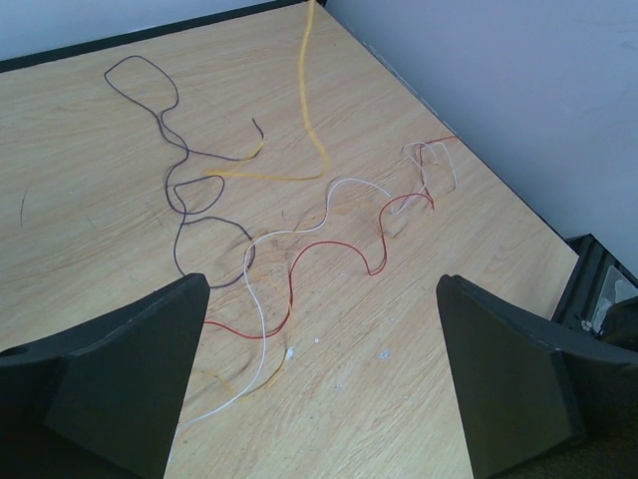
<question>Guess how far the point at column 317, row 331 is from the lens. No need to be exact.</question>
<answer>44 centimetres</answer>
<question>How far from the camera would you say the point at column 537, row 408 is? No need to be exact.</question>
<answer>8 centimetres</answer>
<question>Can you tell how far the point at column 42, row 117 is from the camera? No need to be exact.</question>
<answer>43 centimetres</answer>
